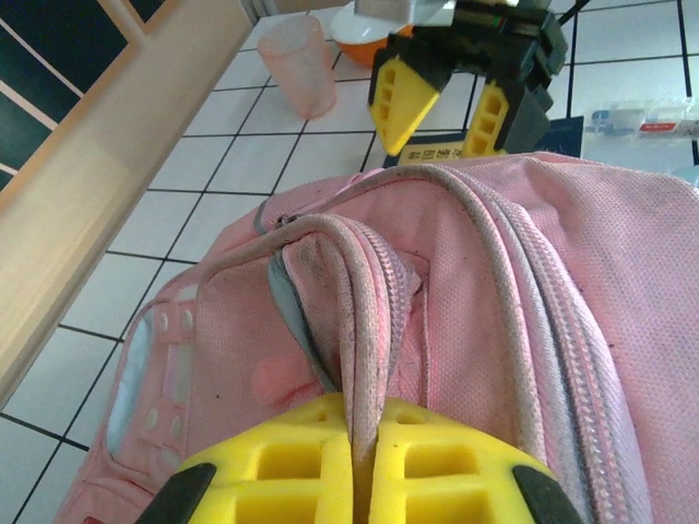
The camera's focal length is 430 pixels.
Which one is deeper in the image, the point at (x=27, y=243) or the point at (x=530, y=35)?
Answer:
the point at (x=27, y=243)
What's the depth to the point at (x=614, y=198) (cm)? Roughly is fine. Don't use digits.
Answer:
ten centimetres
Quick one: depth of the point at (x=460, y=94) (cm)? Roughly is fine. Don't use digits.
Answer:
forty-nine centimetres
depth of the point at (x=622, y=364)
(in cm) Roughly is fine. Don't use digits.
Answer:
eight centimetres
